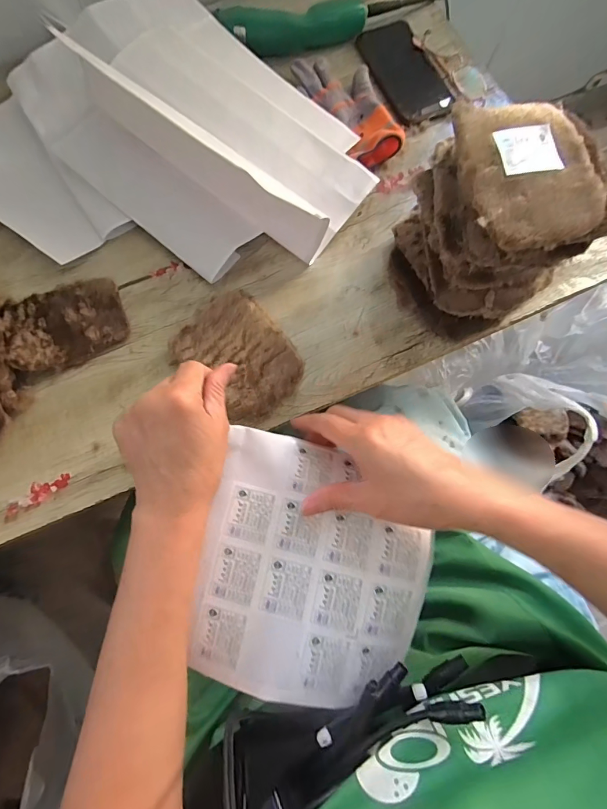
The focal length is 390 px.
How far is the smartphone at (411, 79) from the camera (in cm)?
51.9
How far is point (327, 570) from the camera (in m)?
0.298
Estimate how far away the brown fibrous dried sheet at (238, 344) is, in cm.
40.9
